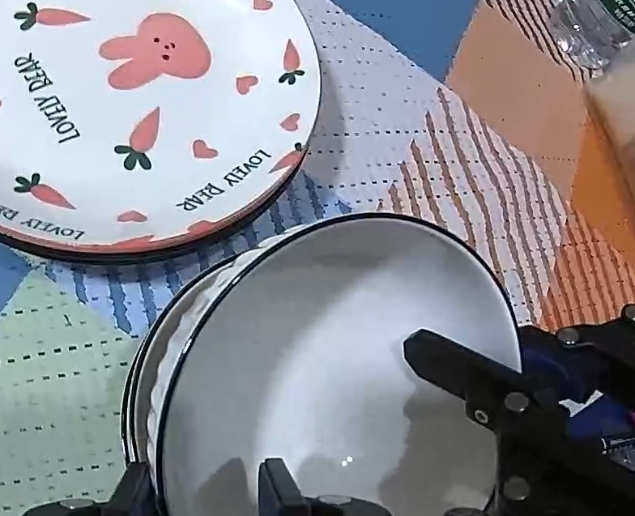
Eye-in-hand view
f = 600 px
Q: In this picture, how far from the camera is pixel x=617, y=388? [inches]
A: 6.9 inches
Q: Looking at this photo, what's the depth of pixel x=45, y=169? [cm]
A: 23.2 centimetres
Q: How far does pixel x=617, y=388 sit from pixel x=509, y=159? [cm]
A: 23.5 centimetres
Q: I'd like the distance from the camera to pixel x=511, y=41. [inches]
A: 17.1 inches
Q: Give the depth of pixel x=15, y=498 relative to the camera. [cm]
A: 20.8 centimetres
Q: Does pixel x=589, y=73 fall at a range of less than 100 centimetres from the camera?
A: Yes
